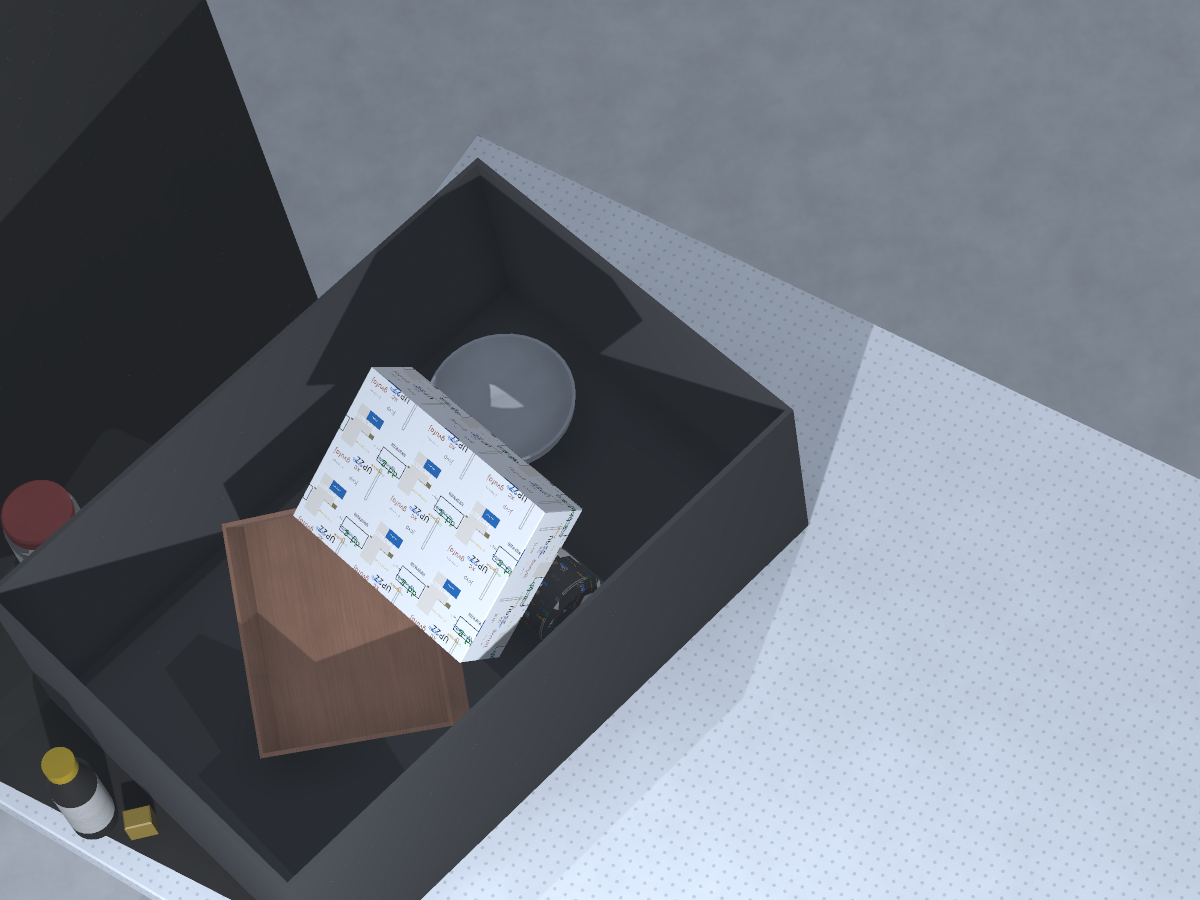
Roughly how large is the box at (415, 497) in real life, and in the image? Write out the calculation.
Physical size ≈ 22.5 cm
Edges: (337, 433), (532, 595)
Size in pixels = √((532 − 337)² + (595 − 433)²) = 254 px
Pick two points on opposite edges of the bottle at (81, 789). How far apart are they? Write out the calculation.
Physical size ≈ 4.3 cm
Edges: (57, 806), (98, 778)
Size in pixels = √((98 − 57)² + (806 − 778)²) = 50 px
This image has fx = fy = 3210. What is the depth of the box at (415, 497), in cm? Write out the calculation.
Distance from the camera = focal length × physical size ÷ size in pixels = 3210 × 22.5 ÷ 254 = 284.4 cm
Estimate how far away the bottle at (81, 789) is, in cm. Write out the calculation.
Distance from the camera = focal length × physical size ÷ size in pixels = 3210 × 4.3 ÷ 50 = 276.1 cm
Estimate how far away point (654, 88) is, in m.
4.12
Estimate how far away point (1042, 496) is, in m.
2.96
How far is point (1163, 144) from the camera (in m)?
3.99
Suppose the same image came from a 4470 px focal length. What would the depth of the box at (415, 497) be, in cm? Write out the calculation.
Distance from the camera = focal length × physical size ÷ size in pixels = 4470 × 22.5 ÷ 254 = 396.0 cm
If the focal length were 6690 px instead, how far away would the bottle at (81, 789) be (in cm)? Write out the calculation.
Distance from the camera = focal length × physical size ÷ size in pixels = 6690 × 4.3 ÷ 50 = 575.3 cm
